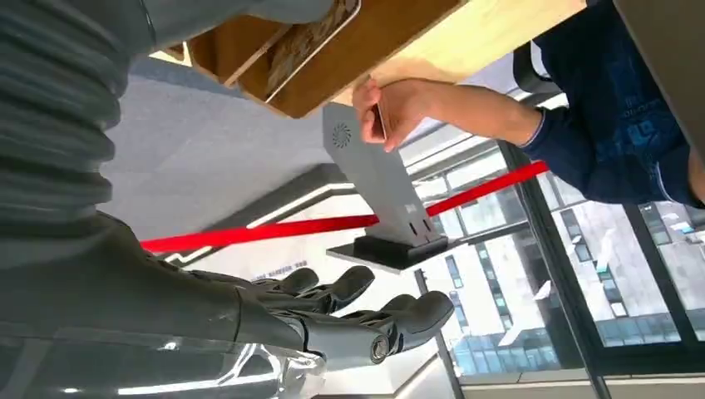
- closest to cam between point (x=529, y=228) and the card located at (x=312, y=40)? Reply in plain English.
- It's the card located at (x=312, y=40).
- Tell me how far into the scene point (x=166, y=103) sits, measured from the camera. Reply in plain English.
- It's 1.69 m away.
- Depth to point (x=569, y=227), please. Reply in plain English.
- About 3.28 m from the camera.
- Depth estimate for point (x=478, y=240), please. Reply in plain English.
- Roughly 3.64 m from the viewpoint.
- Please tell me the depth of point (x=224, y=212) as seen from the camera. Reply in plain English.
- It's roughly 3.85 m from the lens.
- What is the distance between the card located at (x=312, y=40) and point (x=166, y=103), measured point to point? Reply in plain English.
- ~1.84 m
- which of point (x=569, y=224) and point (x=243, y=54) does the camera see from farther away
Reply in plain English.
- Point (x=569, y=224).
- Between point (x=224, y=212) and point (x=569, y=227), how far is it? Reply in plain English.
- Around 3.41 m, point to point.
